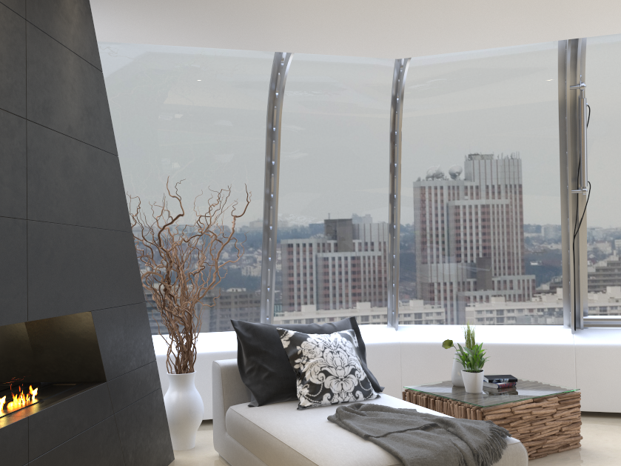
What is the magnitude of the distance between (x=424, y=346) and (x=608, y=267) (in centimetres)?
183

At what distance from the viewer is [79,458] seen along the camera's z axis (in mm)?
3283

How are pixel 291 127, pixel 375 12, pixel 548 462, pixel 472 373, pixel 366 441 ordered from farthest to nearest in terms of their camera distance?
pixel 291 127
pixel 472 373
pixel 548 462
pixel 375 12
pixel 366 441

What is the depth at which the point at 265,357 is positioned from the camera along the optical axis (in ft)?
14.8

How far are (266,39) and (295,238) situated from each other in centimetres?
222

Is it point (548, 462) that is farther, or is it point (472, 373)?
point (472, 373)

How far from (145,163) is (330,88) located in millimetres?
1751

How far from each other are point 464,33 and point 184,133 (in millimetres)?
2577

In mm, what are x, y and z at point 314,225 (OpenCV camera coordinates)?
(44, -70, 6233)

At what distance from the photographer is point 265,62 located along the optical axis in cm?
558

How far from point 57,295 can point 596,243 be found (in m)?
4.68

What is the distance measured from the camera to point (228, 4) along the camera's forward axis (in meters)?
3.87

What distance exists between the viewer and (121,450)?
3801mm

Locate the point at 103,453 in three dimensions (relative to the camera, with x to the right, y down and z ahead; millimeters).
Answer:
(-1109, 1182, 3565)

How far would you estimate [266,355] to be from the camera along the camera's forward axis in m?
4.51

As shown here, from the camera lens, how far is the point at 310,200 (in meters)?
6.16

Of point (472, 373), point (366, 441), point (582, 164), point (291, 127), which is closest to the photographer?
point (366, 441)

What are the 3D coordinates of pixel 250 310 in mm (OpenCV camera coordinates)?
(-571, 736, 6294)

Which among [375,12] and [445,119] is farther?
[445,119]

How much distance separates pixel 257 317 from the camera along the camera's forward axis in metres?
6.33

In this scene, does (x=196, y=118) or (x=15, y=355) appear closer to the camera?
(x=15, y=355)

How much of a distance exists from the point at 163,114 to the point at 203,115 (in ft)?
1.10

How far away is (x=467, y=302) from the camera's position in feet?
20.9
